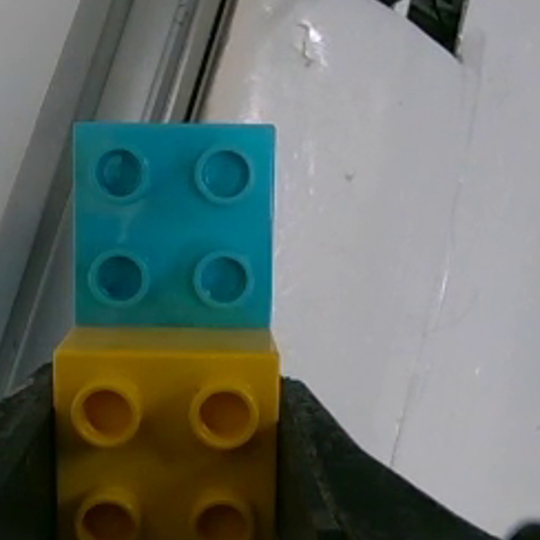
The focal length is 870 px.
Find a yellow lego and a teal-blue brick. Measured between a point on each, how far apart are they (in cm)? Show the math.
Yellow lego: at (164, 410), depth ≈ 12.1 cm
Teal-blue brick: at (173, 200), depth ≈ 13.8 cm
Offset across the image ≈ 3.1 cm
Depth offset = 13.8 - 12.1 = 1.7 cm
Straight-line distance = √(offset across the image² + depth offset²) = √(3.1² + 1.7²) = 3.5 cm
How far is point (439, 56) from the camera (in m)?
0.451
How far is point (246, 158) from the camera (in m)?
0.137
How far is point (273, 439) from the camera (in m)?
0.122
